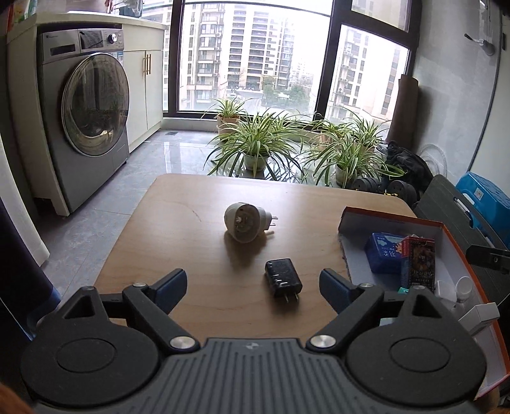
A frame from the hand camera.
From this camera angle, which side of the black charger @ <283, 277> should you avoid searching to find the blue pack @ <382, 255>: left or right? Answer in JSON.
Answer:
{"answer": "left"}
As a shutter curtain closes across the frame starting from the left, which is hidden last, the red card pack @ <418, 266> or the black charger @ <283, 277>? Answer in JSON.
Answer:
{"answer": "the red card pack"}
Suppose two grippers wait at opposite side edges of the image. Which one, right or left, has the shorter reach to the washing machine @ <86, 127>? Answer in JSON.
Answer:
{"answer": "left"}
